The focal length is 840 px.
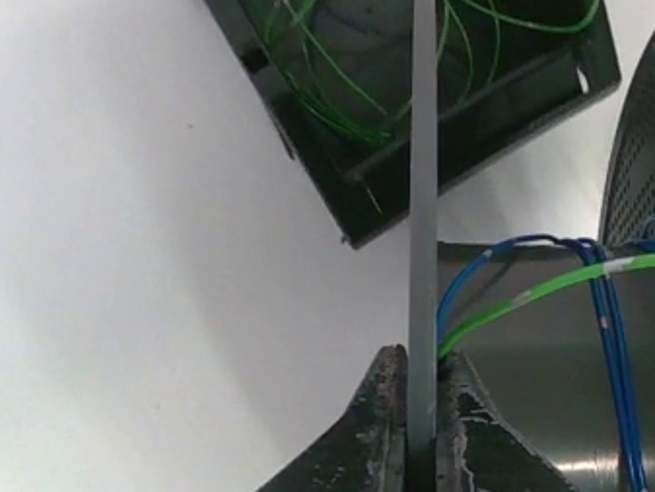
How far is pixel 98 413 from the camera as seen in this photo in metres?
0.331

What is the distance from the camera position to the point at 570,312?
16.9 centimetres

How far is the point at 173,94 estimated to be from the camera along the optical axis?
35.9 centimetres

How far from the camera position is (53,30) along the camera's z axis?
37.2cm

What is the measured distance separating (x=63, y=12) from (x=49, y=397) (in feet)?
0.532

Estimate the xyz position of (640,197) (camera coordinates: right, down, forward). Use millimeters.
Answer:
(82, -13, 211)

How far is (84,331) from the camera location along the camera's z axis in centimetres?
33.9

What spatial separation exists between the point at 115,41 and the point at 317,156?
13.4 centimetres

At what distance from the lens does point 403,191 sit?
0.301 meters

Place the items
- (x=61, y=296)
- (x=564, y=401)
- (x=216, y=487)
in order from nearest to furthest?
(x=564, y=401) < (x=216, y=487) < (x=61, y=296)

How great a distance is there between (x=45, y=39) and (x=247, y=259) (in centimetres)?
13.1

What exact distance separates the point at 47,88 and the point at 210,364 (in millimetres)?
136

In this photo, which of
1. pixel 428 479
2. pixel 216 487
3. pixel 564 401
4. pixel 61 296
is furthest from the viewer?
pixel 61 296

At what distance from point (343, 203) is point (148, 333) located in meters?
0.100

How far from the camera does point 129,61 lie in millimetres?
364

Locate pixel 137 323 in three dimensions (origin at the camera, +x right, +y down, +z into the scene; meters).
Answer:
(-0.073, 0.031, 0.338)

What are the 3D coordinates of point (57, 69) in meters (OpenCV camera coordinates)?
(-0.111, -0.074, 0.367)

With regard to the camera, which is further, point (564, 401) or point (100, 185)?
point (100, 185)

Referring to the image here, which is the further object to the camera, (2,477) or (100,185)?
(100,185)

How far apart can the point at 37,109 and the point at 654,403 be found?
0.289 metres

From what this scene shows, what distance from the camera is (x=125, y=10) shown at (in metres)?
0.370

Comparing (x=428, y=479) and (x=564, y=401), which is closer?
(x=428, y=479)

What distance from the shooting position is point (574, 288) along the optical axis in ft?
0.566
